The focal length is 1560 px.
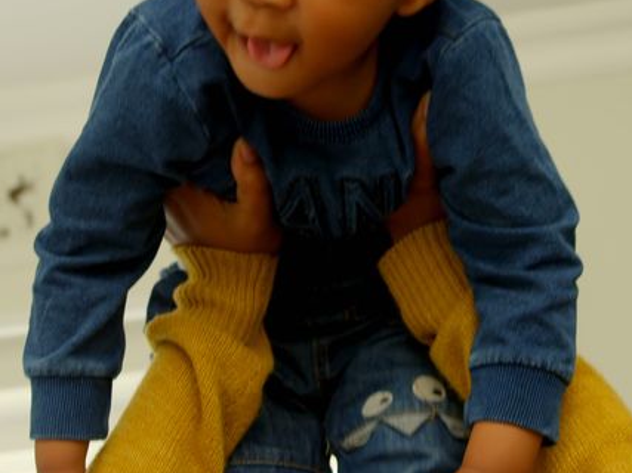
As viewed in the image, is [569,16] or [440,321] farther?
[569,16]

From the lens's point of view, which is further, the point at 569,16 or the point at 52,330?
the point at 569,16

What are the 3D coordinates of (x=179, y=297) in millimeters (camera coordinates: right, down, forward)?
(-105, 47, 1207)

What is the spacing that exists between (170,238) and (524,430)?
1.14 feet

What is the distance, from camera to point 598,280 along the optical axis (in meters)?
2.54

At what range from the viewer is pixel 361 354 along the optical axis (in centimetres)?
122

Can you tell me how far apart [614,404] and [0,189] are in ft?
6.06

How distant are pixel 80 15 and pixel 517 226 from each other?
164 centimetres

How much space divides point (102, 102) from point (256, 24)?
16cm

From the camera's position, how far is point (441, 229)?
1184 millimetres

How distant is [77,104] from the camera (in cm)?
282

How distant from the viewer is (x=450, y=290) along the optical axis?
1159mm

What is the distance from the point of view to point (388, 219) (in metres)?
1.18

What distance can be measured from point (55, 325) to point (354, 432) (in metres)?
0.24

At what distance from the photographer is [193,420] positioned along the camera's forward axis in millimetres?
1144

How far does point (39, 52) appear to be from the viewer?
8.95 ft

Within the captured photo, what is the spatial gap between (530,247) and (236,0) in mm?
272

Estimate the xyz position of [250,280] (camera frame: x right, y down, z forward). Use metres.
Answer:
(-0.05, 0.03, 1.19)

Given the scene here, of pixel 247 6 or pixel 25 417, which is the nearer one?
pixel 247 6

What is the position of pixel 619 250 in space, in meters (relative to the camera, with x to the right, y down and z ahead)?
(0.50, 0.02, 2.56)

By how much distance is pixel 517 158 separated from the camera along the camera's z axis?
1099 mm
